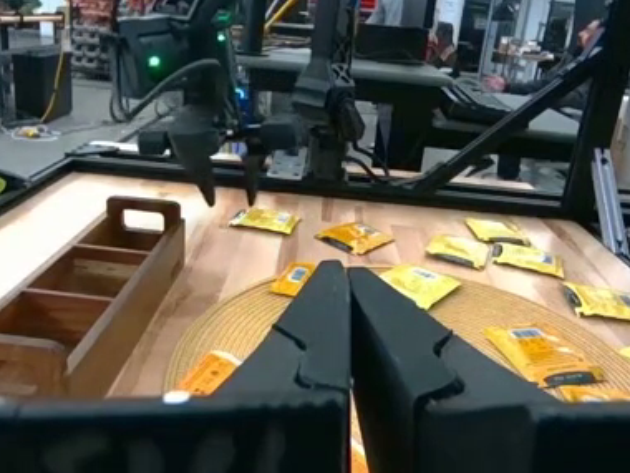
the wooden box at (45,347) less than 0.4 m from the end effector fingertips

yes

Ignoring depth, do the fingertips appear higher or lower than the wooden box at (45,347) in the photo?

higher

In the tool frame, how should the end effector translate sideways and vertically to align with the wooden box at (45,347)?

left 0.154 m, then down 0.126 m

